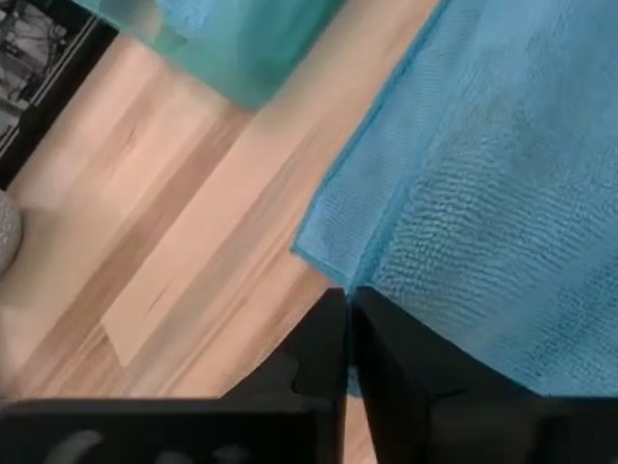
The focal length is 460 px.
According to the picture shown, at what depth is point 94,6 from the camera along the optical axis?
0.316m

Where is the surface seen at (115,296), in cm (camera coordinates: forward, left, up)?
(28.8, 12.3, -4.1)

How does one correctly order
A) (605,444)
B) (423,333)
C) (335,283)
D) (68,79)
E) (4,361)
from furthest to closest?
(68,79)
(4,361)
(335,283)
(423,333)
(605,444)

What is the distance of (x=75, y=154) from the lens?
14.85 inches

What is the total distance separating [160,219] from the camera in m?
0.289

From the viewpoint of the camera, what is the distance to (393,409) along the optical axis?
0.072 metres

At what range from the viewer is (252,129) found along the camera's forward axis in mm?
272

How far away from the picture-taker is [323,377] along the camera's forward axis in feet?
0.210

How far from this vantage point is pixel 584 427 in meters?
0.035

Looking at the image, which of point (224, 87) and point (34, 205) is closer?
point (224, 87)

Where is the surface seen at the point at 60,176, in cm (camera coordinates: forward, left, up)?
(38.0, 20.9, 4.7)

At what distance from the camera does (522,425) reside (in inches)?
1.44

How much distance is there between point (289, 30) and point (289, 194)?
0.318ft

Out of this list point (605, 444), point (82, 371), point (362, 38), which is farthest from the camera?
point (82, 371)

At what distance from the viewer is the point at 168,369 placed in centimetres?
24.3

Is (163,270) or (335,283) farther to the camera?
(163,270)

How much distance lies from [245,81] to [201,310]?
0.130 metres

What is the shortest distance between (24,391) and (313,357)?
12.48 inches

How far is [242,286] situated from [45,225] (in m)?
0.221

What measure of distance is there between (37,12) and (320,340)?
3.180 m

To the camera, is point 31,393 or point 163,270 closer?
point 163,270

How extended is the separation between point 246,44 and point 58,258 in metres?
0.216

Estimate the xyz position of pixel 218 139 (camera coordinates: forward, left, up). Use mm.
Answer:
(285, 57, 58)
